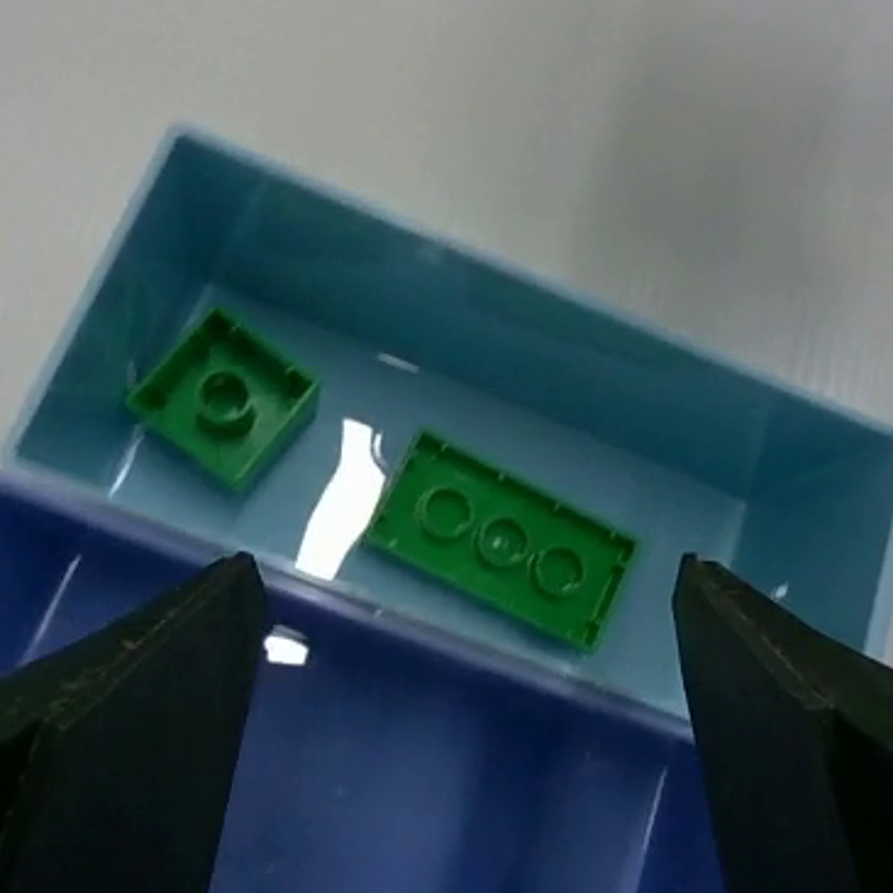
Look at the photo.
The gap from the gripper tips to the small green brick @ column 457, row 518 is around 3.6 inches.
